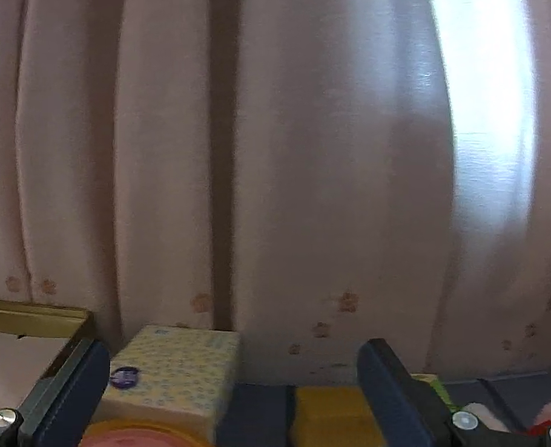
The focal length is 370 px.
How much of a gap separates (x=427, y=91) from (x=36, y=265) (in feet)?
1.284

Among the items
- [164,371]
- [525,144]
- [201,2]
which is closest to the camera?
[164,371]

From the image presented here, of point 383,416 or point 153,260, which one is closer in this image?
point 383,416

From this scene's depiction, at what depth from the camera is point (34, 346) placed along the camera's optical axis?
0.306 m

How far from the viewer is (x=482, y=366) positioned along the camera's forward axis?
0.330 metres

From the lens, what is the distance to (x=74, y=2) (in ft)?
0.845

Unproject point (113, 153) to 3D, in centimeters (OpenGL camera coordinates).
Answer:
(-13.9, 6.2, -30.0)

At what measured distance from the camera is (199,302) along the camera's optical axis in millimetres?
318

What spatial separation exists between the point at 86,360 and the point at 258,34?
0.891ft

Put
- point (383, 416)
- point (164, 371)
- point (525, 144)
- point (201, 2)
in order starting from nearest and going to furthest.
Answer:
point (383, 416)
point (164, 371)
point (201, 2)
point (525, 144)

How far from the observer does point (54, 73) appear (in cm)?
26.3

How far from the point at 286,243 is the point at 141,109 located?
162 mm

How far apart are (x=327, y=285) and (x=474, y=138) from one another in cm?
18.7

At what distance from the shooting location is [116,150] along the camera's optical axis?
11.33 inches

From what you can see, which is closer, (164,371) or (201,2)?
(164,371)

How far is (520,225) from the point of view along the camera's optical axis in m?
0.303

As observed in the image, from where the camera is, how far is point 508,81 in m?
0.282

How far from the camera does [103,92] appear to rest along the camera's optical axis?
0.945 ft

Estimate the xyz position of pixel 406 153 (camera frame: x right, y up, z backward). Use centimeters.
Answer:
(10.6, 5.6, -28.4)

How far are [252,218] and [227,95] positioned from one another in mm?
103

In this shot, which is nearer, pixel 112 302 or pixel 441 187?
pixel 441 187

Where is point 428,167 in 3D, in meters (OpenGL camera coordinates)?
(0.126, 0.046, -0.287)

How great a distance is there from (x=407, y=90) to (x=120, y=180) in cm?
24.6
